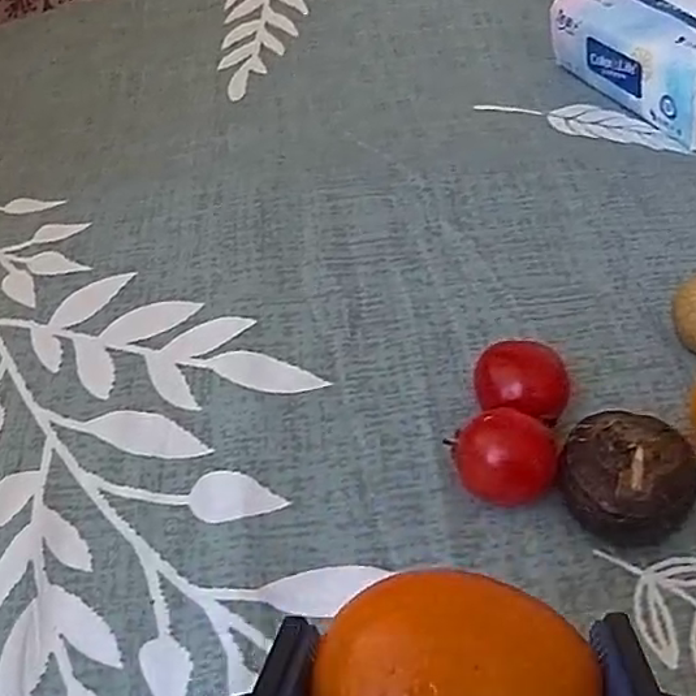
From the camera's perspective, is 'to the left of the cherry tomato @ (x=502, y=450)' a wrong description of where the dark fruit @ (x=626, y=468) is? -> Yes.
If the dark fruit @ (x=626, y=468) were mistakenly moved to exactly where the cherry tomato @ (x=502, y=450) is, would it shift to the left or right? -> Left.
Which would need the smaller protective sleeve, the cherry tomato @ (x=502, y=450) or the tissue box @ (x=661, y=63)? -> The cherry tomato.
